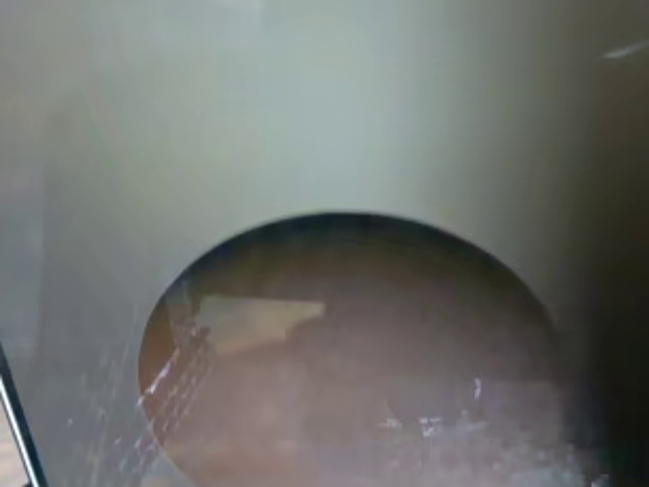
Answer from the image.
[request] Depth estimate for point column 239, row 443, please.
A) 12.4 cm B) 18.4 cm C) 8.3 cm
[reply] C
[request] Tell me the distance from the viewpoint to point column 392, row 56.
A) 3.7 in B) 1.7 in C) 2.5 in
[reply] C
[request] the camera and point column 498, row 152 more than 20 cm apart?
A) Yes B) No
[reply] B
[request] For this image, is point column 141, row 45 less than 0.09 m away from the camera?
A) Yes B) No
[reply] A
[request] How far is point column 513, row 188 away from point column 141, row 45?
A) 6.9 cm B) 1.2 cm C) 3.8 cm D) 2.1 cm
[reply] C
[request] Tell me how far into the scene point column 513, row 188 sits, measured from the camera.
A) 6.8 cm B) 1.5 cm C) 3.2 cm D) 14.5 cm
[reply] A
